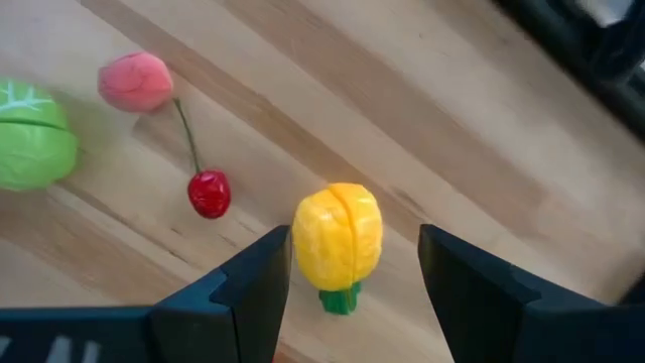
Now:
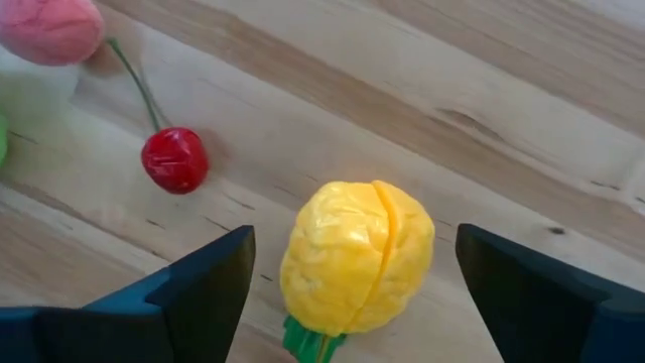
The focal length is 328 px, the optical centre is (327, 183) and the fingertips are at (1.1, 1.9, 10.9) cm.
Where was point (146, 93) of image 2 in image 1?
[191, 138]
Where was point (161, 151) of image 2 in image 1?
[204, 189]
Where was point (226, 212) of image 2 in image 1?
[234, 231]
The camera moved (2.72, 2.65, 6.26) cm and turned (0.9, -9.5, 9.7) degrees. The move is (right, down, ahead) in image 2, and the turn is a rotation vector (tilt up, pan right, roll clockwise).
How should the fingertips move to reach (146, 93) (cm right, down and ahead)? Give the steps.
Same point in image 1: (191, 138)
Lens distortion: small
Without the rotation = (191, 138) rotated by (-0.9, 9.5, -9.7) degrees = (246, 163)
Shift in x = 246 - 146 = 100 px
Pixels from centre = 246 - 327 = -81 px
Depth = (focal length * move right - pixels from centre * move ahead) / shift = (328 * 2.72 - (-81) * 6.26) / 100 = (892.16 - (-507.06)) / 100 = 1399.22 / 100 = 14.0 cm
Right of the camera = (x - centre x) * depth / focal length = (146 - 327) * 14.0 / 328 = -7.7 cm
Down from the camera = (y - centre y) * depth / focal length = (93 - 183) * 14.0 / 328 = -3.8 cm
From the fingertips = (right, down, depth) - fingertips = (-7.7, -3.8, 14.0) - (1.1, 1.9, 10.9) = (-8.8, -5.7, 3.1) cm
Is that point where the fingertips would close? no
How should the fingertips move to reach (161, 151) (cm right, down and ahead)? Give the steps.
Same point in image 1: (204, 189)
Lens distortion: small
Without the rotation = (204, 189) rotated by (-0.9, 9.5, -9.7) degrees = (266, 209)
Shift in x = 266 - 161 = 105 px
Pixels from centre = 266 - 327 = -61 px
Depth = (focal length * move right - pixels from centre * move ahead) / shift = (328 * 2.72 - (-61) * 6.26) / 105 = (892.16 - (-381.86)) / 105 = 1274.02 / 105 = 12.1 cm
Right of the camera = (x - centre x) * depth / focal length = (161 - 327) * 12.1 / 328 = -6.1 cm
Down from the camera = (y - centre y) * depth / focal length = (151 - 183) * 12.1 / 328 = -1.2 cm
From the fingertips = (right, down, depth) - fingertips = (-6.1, -1.2, 12.1) - (1.1, 1.9, 10.9) = (-7.2, -3.1, 1.2) cm
Is that point where the fingertips would close? no
